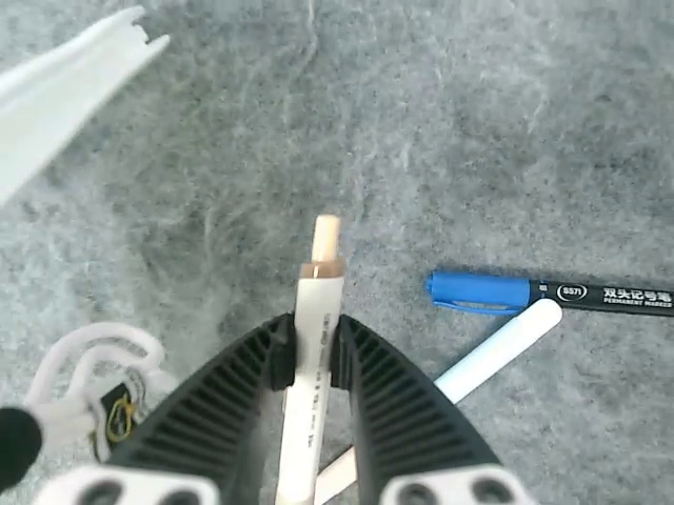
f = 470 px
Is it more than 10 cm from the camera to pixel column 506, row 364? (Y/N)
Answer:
Y.
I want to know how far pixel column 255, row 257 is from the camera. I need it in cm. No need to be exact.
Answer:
Roughly 22 cm.
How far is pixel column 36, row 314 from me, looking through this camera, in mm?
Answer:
Roughly 249 mm.
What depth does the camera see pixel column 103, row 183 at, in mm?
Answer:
Roughly 233 mm.
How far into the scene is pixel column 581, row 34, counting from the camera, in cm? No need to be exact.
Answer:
Roughly 18 cm.
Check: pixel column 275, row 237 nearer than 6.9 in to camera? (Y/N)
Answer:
N.
